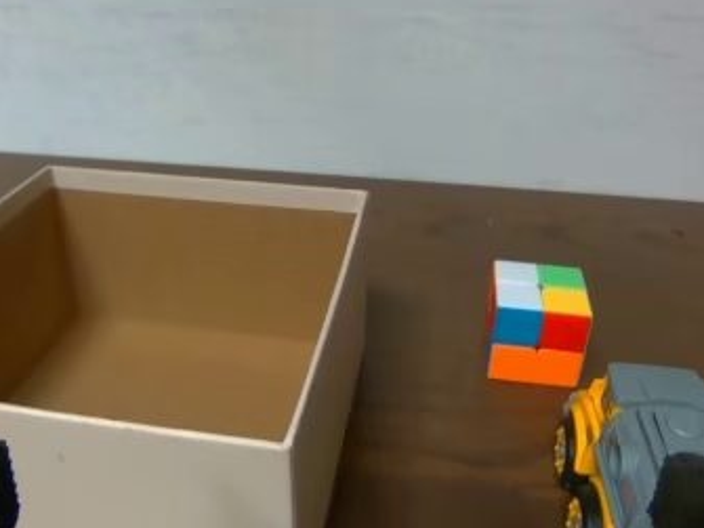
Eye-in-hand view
(1) For the longest reach from an image edge to the box at (120, 329), should the arm enter from the right or left edge?
Solution: right
(2) Rotate this picture by 180°. Which side is the truck on relative to the colour cube at (536, 301), left or right?
Solution: left
(3) If the colour cube at (536, 301) were pushed toward the right edge of the photo, would it get horizontally farther from the truck?
Solution: no
(4) If you push the box at (120, 329) toward the centre of the photo, on which side of it are you, right or left?
Solution: left
